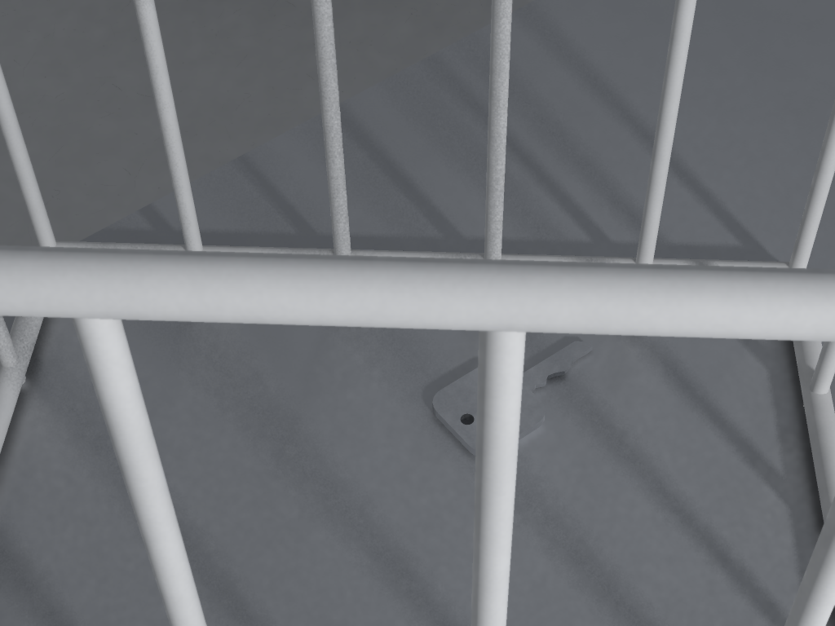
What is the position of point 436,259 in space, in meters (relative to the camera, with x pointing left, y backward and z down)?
(-0.002, -0.149, -0.006)

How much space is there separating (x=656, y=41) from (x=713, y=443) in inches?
7.39

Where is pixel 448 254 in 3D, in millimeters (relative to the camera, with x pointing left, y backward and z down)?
(-10, -422, -18)

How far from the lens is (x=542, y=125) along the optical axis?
1.564 feet

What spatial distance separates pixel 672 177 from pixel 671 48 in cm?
10.7

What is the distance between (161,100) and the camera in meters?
0.38

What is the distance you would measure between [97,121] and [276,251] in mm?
1354

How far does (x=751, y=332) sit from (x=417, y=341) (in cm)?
26.7

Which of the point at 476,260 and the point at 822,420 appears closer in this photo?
the point at 476,260

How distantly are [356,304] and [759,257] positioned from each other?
1.014ft

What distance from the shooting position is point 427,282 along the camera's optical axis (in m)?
0.15

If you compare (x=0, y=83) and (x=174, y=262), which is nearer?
(x=174, y=262)

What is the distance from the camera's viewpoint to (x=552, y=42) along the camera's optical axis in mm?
508

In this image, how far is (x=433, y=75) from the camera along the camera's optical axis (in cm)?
49.6

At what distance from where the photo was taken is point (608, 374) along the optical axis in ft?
1.32

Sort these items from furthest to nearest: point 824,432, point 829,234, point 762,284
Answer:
point 829,234, point 824,432, point 762,284

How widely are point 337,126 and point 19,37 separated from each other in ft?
5.16

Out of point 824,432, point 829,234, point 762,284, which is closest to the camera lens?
point 762,284

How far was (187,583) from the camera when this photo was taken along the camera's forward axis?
19.9 centimetres

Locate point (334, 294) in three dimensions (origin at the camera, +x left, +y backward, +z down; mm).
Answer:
(9, -147, -2)

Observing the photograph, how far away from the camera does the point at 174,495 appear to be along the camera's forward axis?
375 millimetres

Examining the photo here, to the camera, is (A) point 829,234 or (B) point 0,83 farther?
(A) point 829,234

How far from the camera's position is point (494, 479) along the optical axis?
0.17 metres
